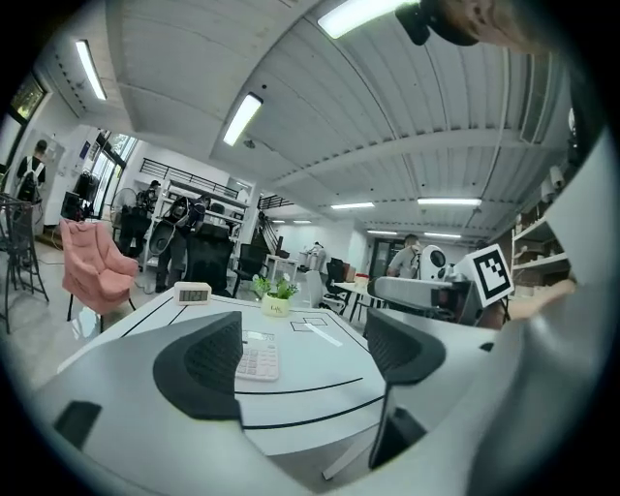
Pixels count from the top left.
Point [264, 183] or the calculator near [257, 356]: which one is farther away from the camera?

Point [264, 183].

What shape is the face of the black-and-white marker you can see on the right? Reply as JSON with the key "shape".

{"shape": "square"}

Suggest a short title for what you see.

Gripper over a table in a busy workshop

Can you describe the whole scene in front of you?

My gripper's jaws are open over a white table holding a digital clock, a potted plant and a calculator. Beyond it is a large, bright room with a pink armchair, shelves, desks and several people. Long ceiling lights hang overhead, and the fisheye view curves everything towards dark edges.

